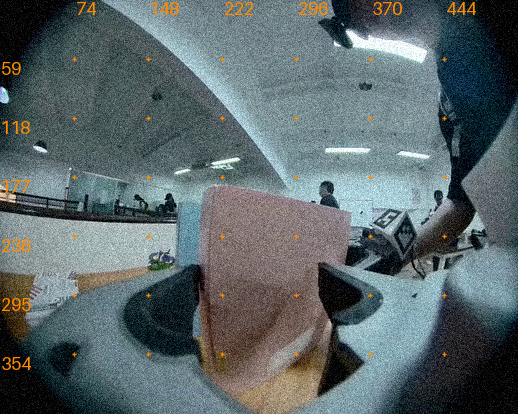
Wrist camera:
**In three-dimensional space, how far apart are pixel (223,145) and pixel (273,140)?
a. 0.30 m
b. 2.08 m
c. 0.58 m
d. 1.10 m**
b.

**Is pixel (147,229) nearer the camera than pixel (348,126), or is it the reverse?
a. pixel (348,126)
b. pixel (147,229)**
b.

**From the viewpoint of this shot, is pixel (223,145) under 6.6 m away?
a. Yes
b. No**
a.

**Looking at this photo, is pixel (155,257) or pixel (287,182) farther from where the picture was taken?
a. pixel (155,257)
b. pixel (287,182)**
b.

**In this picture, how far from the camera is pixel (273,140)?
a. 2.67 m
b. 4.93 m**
a.

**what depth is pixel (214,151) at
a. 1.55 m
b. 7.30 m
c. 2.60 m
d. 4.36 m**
d.

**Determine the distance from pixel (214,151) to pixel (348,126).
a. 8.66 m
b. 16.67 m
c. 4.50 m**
c.

